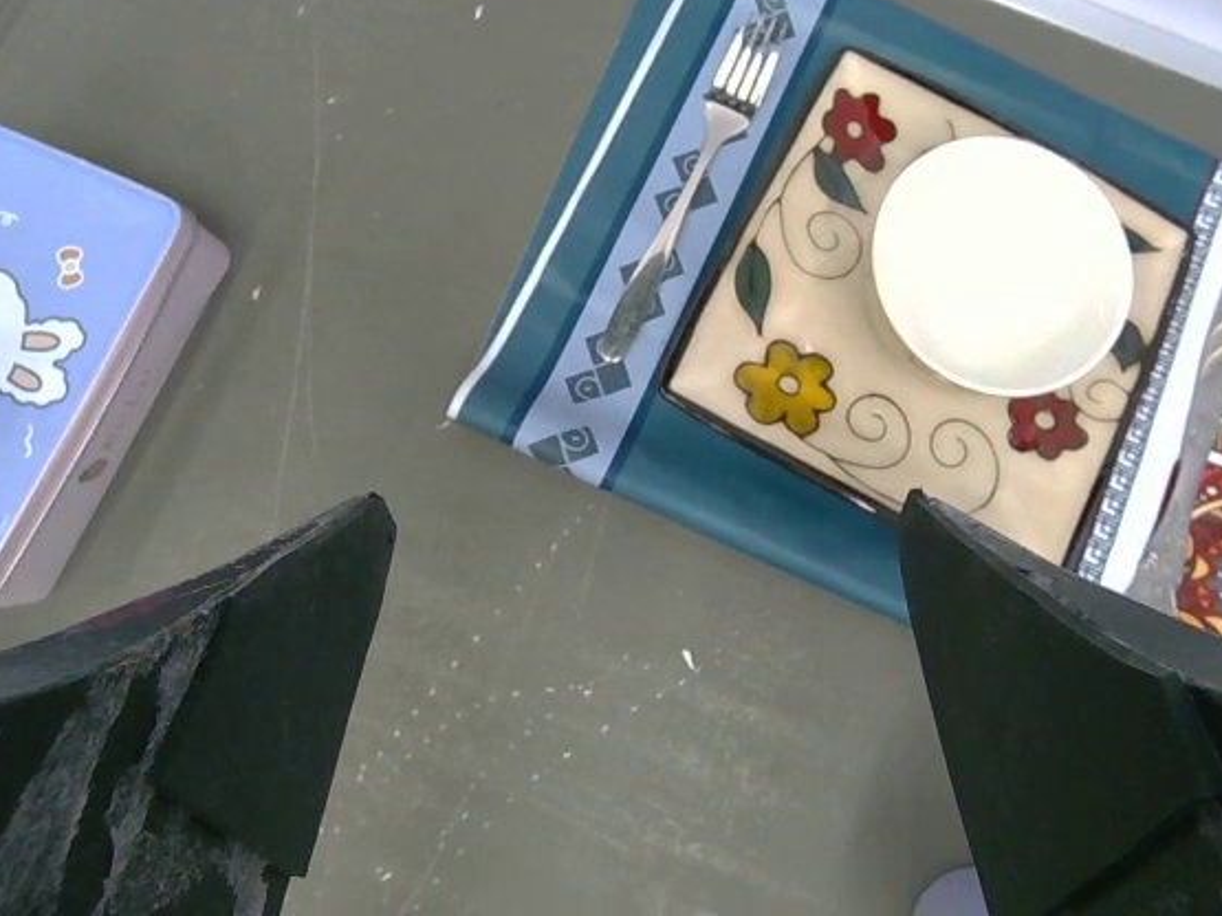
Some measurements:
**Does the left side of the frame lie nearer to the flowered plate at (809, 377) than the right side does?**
No

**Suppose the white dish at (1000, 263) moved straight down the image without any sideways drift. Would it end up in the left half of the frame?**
No

